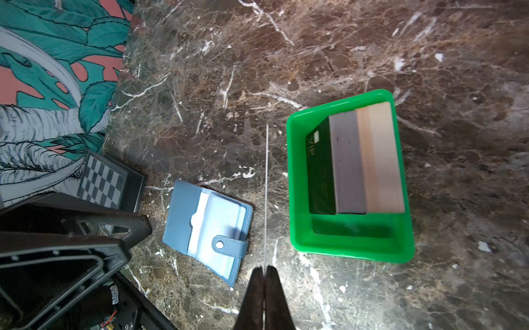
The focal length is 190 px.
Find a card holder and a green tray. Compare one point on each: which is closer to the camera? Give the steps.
Card holder: at (207, 228), depth ≈ 27.9 cm
Green tray: at (295, 186), depth ≈ 18.9 cm
Depths: 18.9 < 27.9
Closer: green tray
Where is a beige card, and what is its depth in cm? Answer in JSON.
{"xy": [380, 159], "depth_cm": 14.9}
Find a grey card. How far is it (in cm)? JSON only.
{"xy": [348, 165], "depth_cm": 16.0}
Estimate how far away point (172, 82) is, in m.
0.406
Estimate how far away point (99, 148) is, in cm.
59.1
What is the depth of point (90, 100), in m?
0.560
